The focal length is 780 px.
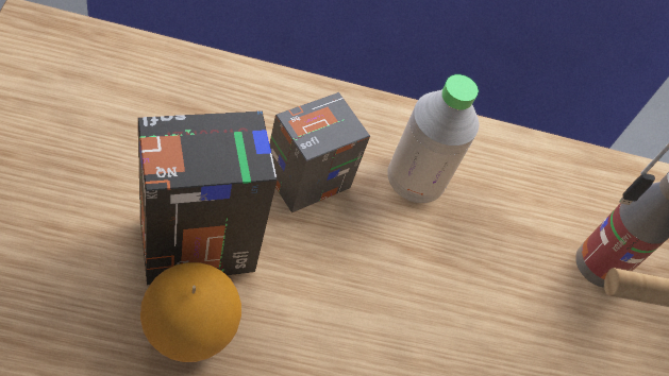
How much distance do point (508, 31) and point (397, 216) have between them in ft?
1.379

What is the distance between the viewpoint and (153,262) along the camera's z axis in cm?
65.8

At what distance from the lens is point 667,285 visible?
26.9cm

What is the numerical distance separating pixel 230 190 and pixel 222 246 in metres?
0.090

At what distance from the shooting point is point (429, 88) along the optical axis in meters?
1.189

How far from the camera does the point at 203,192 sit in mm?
581

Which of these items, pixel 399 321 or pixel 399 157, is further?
pixel 399 157

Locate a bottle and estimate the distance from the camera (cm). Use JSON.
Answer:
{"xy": [634, 229], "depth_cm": 69.9}

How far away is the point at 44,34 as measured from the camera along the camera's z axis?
818mm

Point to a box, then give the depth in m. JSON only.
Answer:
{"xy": [204, 190], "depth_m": 0.579}

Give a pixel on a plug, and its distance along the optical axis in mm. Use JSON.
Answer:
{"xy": [637, 188], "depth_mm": 510}

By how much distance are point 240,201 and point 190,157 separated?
2.02 inches

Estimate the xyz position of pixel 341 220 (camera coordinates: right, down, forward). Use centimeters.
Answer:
(0.7, 3.2, 76.5)

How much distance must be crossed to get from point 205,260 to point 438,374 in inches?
9.07

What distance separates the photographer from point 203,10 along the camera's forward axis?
44.44 inches

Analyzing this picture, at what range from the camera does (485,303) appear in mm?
745

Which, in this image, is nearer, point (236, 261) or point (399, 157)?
point (236, 261)

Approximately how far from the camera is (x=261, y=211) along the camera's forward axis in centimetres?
62.4

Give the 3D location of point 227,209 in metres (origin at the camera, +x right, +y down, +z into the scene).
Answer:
(-0.083, 0.017, 0.610)
